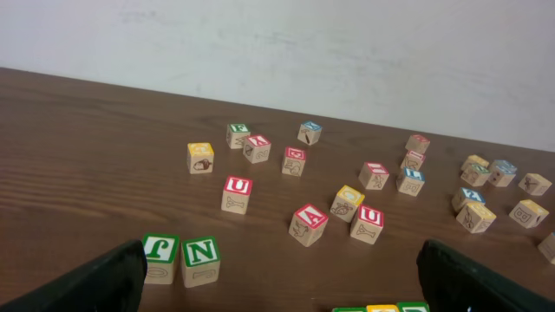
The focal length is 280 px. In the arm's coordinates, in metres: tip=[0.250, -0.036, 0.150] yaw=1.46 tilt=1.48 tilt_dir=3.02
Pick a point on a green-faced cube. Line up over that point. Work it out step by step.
Green-faced cube: pixel (160, 243)
Spot straight below the gripper: below the picture
Offset right in the picture ≈ -0.075 m
Offset up in the picture ≈ 0.104 m
Picture right, in the arm's axes = (cos(yaw), sin(yaw)) = (cos(1.46), sin(1.46)) = (0.111, 0.994)
Picture up, in the arm's axes = (-sin(yaw), cos(yaw)) = (-0.994, 0.111)
Move = offset right · picture right + offset up · picture up = -0.075 · (0.111, 0.994) + 0.104 · (-0.994, 0.111) = (-0.112, -0.063) m
New position = tip + move = (0.250, -0.036) + (-0.112, -0.063) = (0.138, -0.099) m
Length of the move = √((-0.112)² + (-0.063)²) = 0.129 m
Lined up to begin with (within 0.02 m)? 0.129 ≥ 0.02, so no
